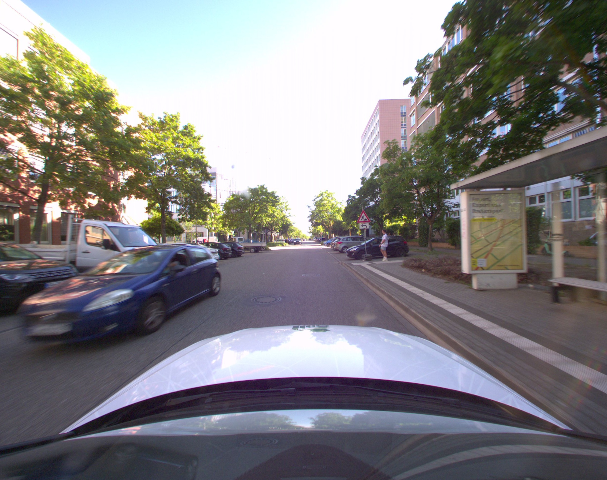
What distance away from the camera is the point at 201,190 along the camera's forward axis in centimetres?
2092

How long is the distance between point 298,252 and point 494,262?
2006cm

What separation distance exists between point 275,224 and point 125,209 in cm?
3916

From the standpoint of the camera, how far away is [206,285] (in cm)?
578

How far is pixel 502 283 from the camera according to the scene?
5.24 m

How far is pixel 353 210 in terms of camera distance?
27359mm

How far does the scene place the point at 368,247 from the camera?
1434 centimetres

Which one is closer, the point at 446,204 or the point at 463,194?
the point at 463,194

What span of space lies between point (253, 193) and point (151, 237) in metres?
25.7

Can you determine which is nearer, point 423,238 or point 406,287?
point 406,287

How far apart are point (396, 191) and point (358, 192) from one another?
303 inches

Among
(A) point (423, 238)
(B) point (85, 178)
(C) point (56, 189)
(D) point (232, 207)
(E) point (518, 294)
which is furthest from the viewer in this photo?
(D) point (232, 207)

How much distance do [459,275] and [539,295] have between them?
6.37 feet

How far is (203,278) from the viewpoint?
5.60 m

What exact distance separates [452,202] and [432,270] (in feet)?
80.2

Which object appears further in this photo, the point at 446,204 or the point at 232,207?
the point at 232,207

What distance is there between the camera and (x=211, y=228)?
137ft

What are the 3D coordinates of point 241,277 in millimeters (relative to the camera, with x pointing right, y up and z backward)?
(-2670, -1562, -9202)

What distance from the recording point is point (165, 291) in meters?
4.24

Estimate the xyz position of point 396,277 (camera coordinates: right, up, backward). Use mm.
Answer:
(2873, -1233, -7361)

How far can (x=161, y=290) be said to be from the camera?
4168mm

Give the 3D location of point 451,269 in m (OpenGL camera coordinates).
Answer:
(4.31, -0.92, -6.80)

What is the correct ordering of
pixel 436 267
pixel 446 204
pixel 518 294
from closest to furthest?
pixel 518 294 → pixel 436 267 → pixel 446 204
